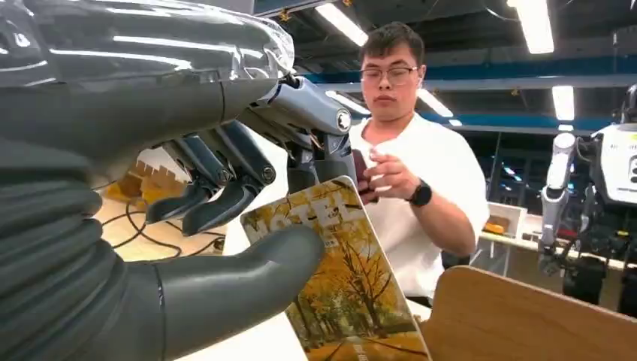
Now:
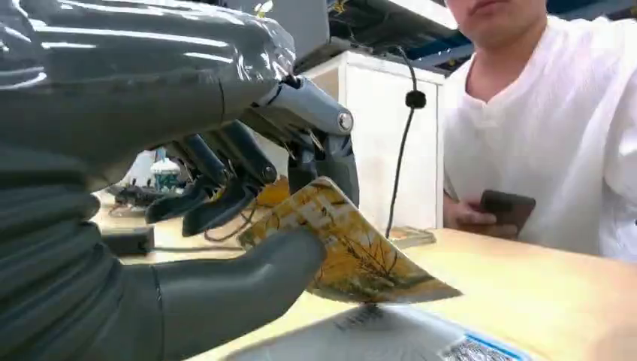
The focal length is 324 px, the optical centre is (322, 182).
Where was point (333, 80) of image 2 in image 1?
hidden
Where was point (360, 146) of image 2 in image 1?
hidden
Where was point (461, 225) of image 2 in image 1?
hidden
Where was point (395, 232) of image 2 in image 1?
hidden
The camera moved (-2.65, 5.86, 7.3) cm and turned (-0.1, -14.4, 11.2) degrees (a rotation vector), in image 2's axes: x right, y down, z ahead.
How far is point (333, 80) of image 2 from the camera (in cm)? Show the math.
Match in image 1: hidden, so can't triangulate
Depth by eye ≈ 44.9 cm
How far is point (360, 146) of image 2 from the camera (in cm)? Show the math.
Match in image 1: hidden, so can't triangulate
Depth by eye ≈ 42.8 cm
